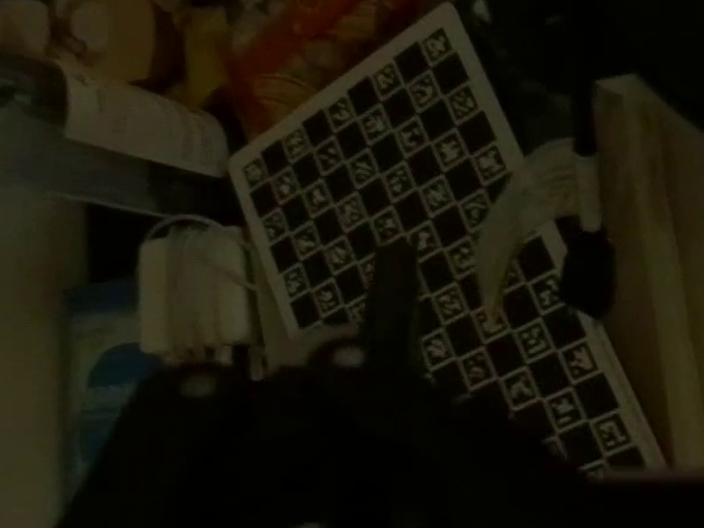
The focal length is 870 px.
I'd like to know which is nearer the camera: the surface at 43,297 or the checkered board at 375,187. checkered board at 375,187
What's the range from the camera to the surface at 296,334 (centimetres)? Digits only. 57.4
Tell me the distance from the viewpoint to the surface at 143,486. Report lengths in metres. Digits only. 0.097
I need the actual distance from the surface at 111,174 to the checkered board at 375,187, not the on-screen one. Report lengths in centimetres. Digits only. 17.2
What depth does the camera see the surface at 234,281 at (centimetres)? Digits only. 60.5
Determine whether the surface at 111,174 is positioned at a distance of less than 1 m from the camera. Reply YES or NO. YES
